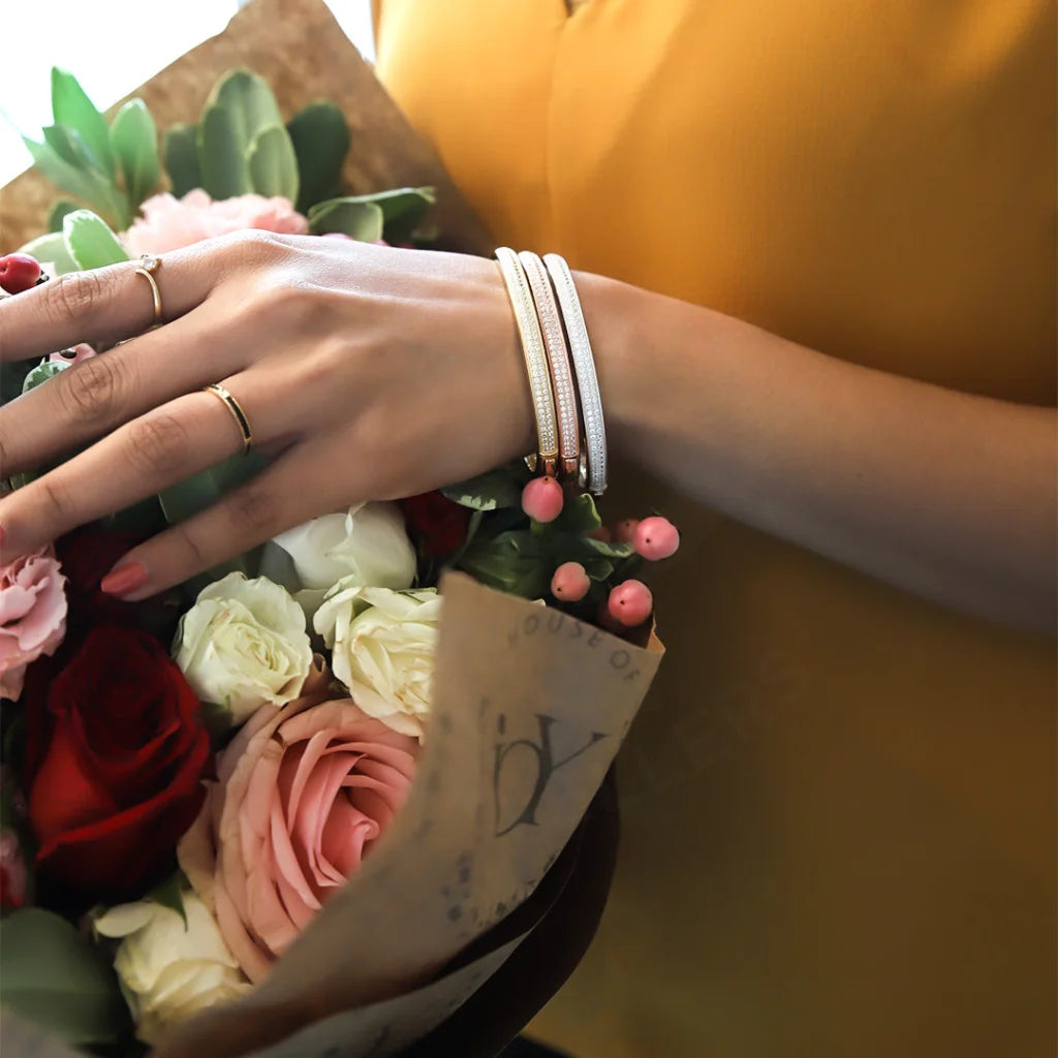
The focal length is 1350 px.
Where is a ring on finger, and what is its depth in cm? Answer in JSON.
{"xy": [234, 411], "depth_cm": 33.6}
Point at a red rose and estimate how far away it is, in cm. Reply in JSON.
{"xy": [116, 766], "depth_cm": 29.1}
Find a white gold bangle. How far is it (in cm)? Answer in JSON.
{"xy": [582, 372], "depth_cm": 36.5}
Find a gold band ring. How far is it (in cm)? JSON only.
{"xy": [147, 274], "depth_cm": 34.9}
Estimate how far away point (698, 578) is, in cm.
42.9
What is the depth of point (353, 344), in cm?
35.5
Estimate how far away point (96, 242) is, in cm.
36.1
